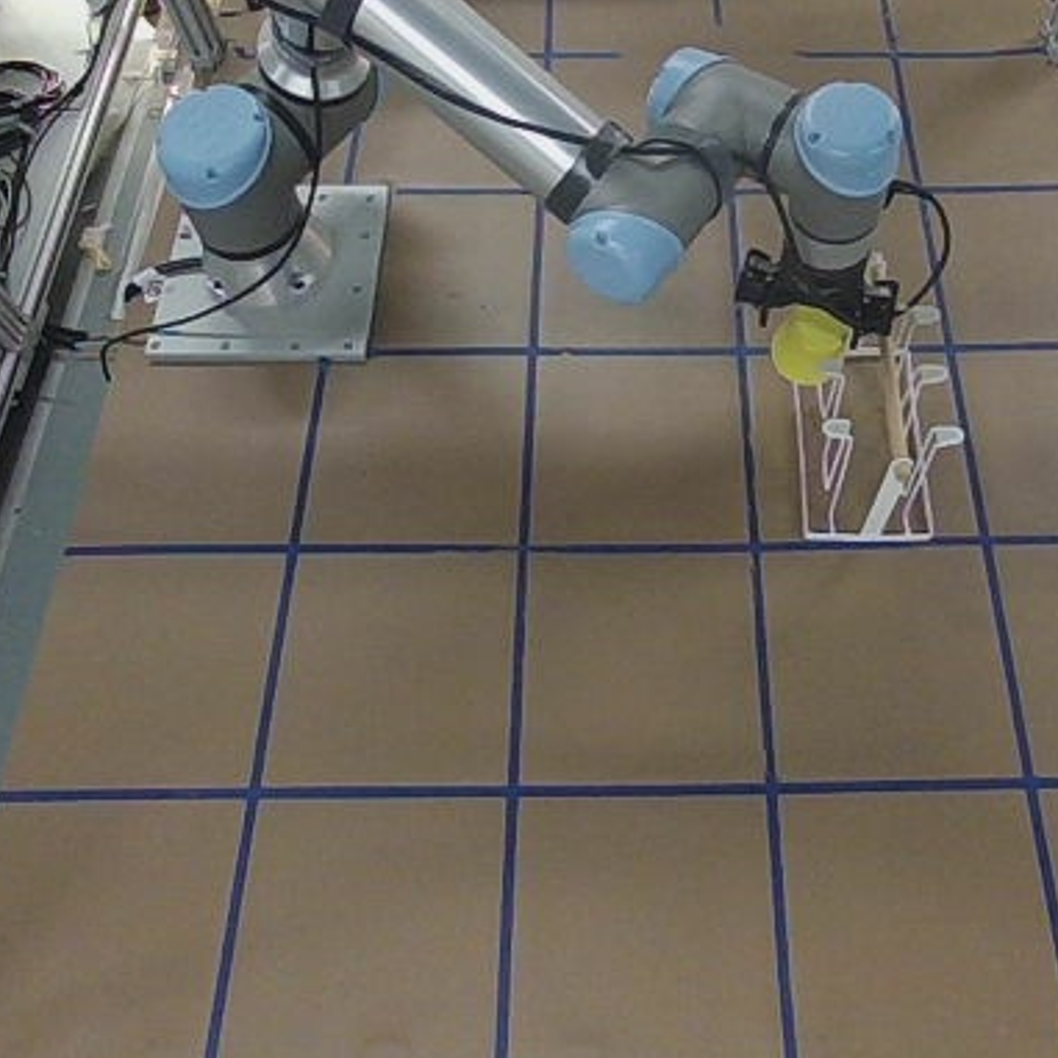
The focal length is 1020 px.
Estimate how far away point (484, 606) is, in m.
1.033
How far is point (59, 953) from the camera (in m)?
0.878
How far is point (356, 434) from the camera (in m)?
1.128
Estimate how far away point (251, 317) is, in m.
1.186
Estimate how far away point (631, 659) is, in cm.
100.4
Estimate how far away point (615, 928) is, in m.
0.888
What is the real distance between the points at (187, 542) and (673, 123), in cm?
68.0
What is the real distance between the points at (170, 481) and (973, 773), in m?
0.865
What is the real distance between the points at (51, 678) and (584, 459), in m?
0.566
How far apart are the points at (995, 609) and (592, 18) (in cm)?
96.5
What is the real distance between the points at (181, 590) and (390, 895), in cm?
37.1
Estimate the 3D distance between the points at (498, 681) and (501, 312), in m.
0.432
